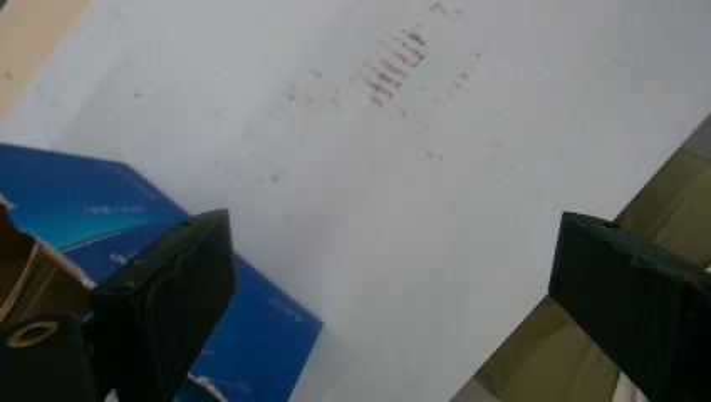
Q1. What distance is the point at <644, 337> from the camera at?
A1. Roughly 68 mm.

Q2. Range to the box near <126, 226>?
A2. The depth is 249 mm.

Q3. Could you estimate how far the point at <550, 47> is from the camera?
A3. The depth is 319 mm.

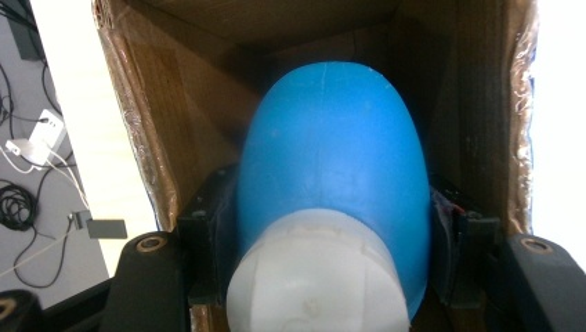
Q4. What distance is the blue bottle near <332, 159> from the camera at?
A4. Roughly 75 mm.

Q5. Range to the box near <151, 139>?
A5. The depth is 84 mm.

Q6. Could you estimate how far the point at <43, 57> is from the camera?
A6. The depth is 985 mm.

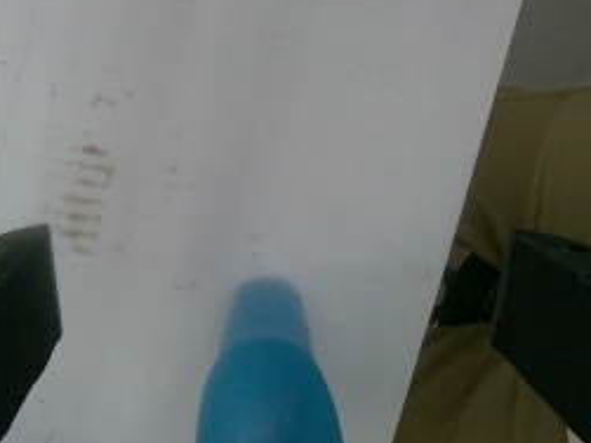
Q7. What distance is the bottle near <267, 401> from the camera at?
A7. Roughly 174 mm.

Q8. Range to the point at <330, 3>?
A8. The depth is 327 mm.

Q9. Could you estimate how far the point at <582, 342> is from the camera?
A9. The depth is 83 mm.

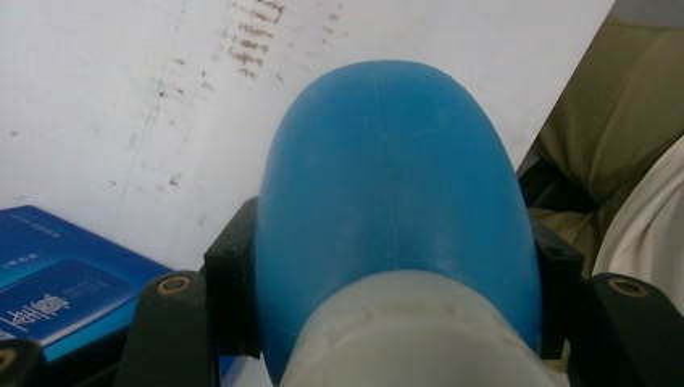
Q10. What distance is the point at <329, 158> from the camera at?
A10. Roughly 78 mm.

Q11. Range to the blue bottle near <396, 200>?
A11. The depth is 73 mm.

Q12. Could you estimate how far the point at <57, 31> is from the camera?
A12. The depth is 295 mm.

